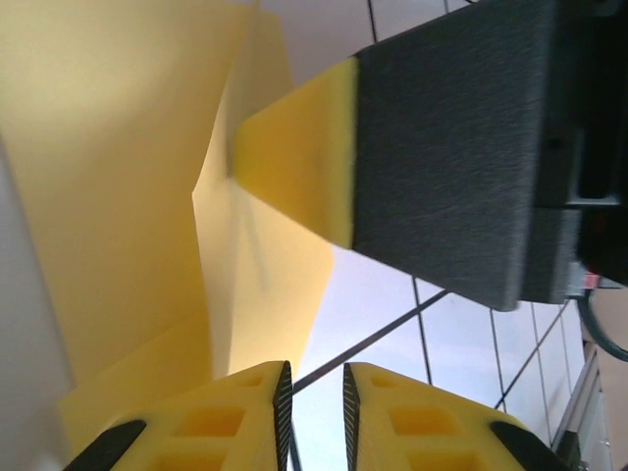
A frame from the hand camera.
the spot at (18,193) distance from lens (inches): 3.4
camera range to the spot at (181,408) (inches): 2.7
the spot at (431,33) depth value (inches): 2.5
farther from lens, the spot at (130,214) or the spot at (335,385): spot at (335,385)
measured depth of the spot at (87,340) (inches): 3.7
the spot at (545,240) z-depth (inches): 2.9
